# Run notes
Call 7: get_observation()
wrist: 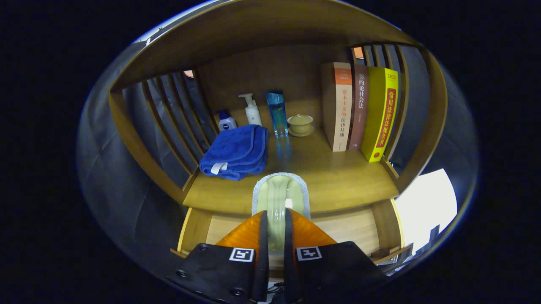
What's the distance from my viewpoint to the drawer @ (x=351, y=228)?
~292 millimetres
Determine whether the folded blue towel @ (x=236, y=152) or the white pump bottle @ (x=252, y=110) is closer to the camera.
the folded blue towel
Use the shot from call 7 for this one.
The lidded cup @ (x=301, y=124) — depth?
~412 millimetres
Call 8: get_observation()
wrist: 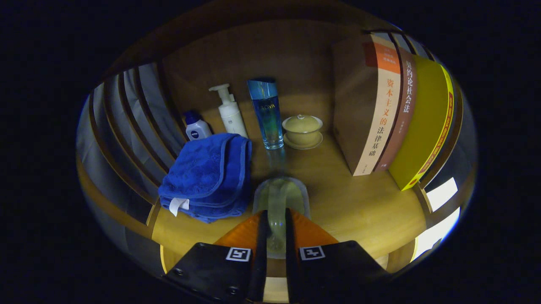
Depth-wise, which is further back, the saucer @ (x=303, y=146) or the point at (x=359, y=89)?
the saucer @ (x=303, y=146)
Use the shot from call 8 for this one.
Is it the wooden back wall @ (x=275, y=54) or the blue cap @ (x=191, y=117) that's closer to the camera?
the wooden back wall
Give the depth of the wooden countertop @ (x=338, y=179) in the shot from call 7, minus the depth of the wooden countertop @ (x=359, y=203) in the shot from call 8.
112 millimetres
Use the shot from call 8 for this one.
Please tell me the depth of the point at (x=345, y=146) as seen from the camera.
~264 millimetres
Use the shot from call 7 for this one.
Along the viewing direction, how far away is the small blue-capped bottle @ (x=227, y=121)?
~468 millimetres
